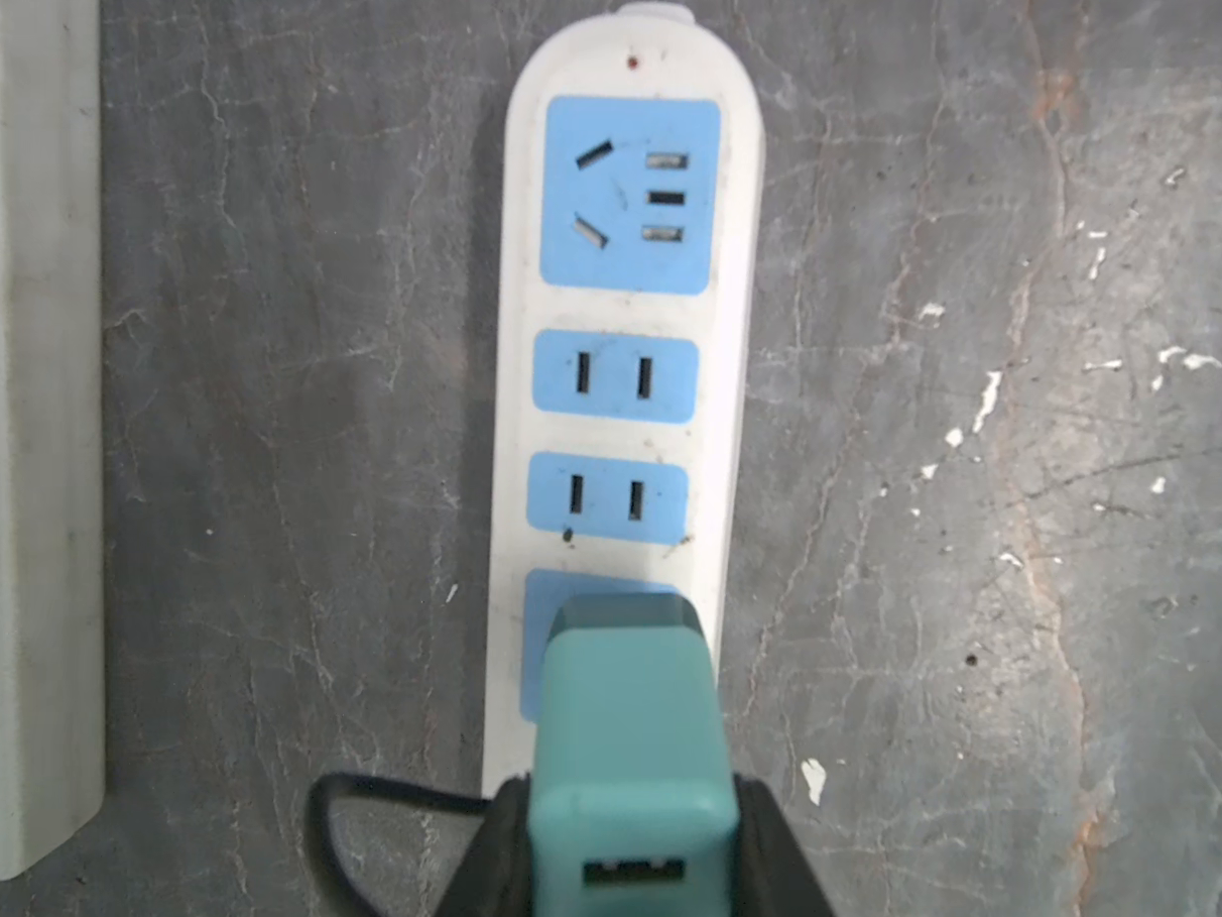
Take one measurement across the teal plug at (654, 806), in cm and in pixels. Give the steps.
True span: about 2.5 cm
Edge pixels: (529, 806), (737, 806)
Apparent span = 737 - 529 = 208 px
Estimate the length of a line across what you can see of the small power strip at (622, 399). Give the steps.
True span: about 5.0 cm
Edge pixels: (498, 395), (741, 404)
Apparent span = sqrt((741 - 498)^2 + (404 - 395)^2) = 243 px
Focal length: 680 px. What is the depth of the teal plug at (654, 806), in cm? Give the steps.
Depth = focal length * true span / apparent span = 680 * 2.5 / 208 = 8.2 cm
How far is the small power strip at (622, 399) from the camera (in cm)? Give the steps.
Depth = focal length * true span / apparent span = 680 * 5.0 / 243 = 14.0 cm
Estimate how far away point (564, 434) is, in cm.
14.0
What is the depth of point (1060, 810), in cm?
16.6
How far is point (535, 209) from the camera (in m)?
0.134
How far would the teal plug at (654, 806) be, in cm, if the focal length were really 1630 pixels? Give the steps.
Depth = focal length * true span / apparent span = 1630 * 2.5 / 208 = 19.6 cm
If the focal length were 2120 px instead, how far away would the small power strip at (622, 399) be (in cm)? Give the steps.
Depth = focal length * true span / apparent span = 2120 * 5.0 / 243 = 43.6 cm
